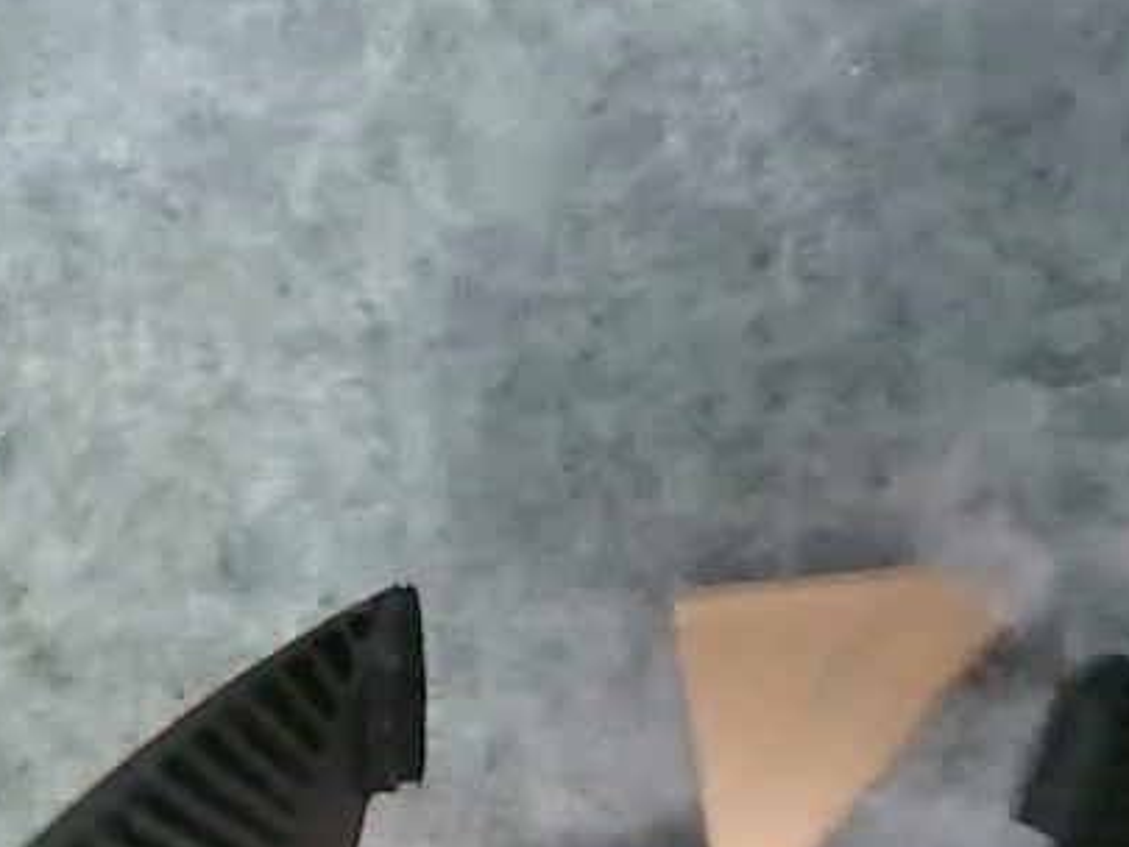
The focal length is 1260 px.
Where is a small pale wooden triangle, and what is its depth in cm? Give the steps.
Location: (809, 675)
Edges: (677, 625), (867, 785)
Size in the image = sqrt((867 - 677)^2 + (785 - 625)^2) = 248 px
Real size: about 2.3 cm
Distance = focal length * real size / size in the image = 1260 * 2.3 / 248 = 11.7 cm
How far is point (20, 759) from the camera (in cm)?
15.2
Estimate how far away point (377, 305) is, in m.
0.137
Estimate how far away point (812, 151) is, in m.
0.125
